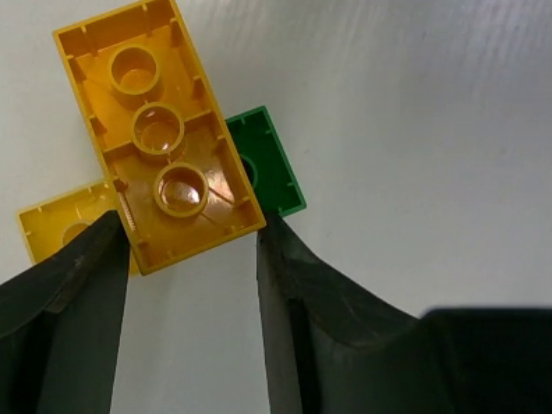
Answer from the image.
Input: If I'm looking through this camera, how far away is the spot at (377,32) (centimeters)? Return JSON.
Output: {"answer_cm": 18.5}
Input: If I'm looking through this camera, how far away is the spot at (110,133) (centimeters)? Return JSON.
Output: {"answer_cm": 13.5}
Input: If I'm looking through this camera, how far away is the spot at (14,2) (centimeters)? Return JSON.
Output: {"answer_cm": 16.7}
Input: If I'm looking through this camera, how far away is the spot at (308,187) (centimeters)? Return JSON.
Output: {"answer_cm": 19.6}
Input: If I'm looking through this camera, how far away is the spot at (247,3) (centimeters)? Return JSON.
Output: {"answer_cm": 17.7}
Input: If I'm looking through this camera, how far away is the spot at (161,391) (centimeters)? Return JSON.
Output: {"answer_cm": 20.9}
